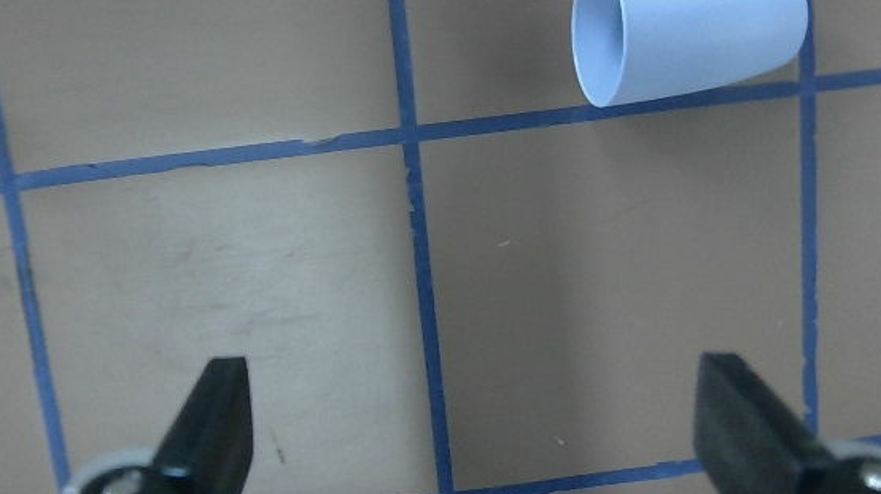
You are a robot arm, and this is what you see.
In the hand cam, gripper up or down to aim squarely at the cup?
up
how far do the fingers have to go forward to get to the cup
(Unit: centimeters)
23.3
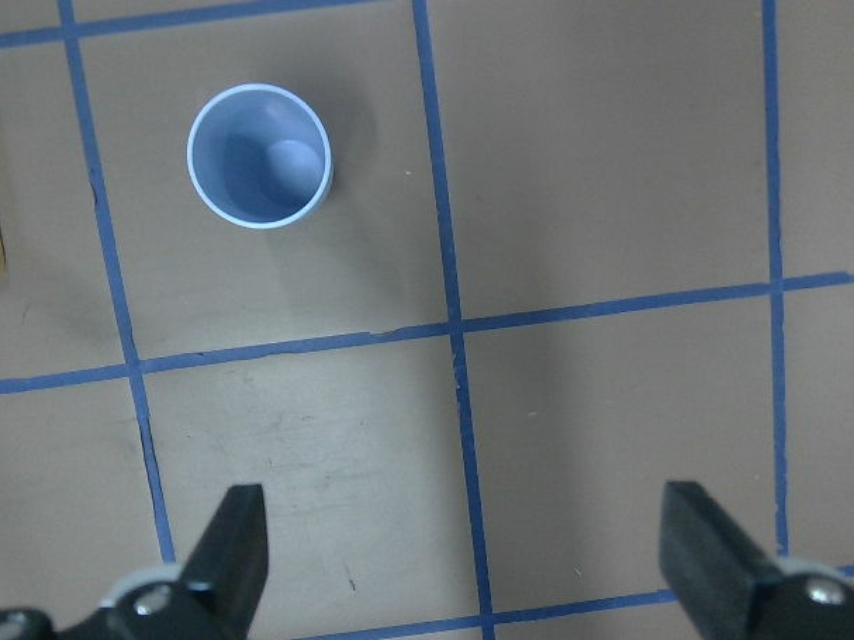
In the hand cam, gripper up or down to aim squarely at the cup?
up
how far do the fingers have to go forward to get to the cup
(Unit: centimeters)
31.2
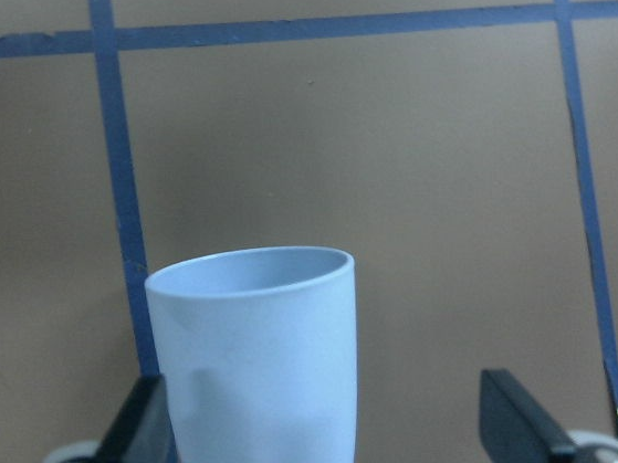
In the hand cam, gripper up or down to aim squarely at the cup?
up
how far do the fingers have to go forward to get to the cup
(Unit: centimeters)
0.8
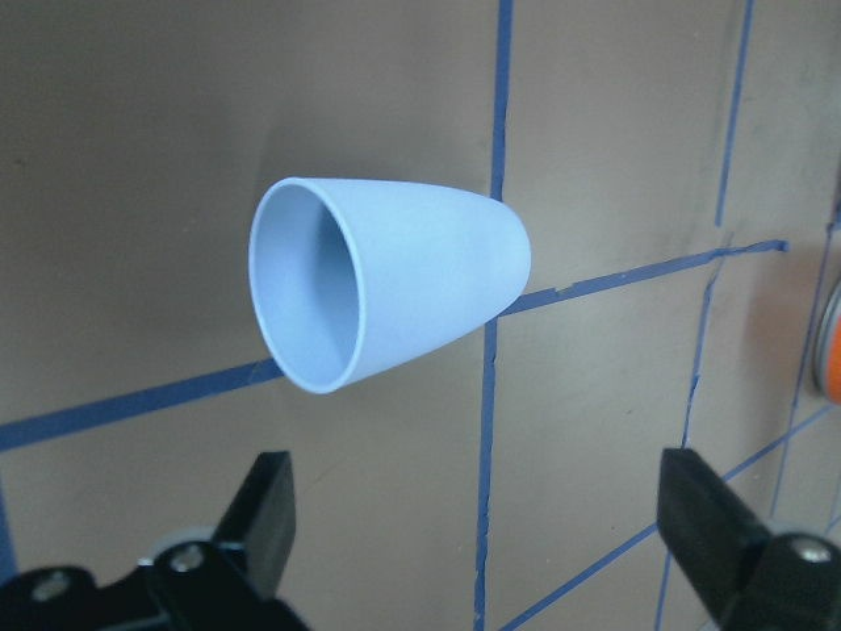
In the hand cam, gripper up or down to aim squarely at the cup?
up
how far do the fingers have to go forward to get to the cup
(Unit: centimeters)
5.7
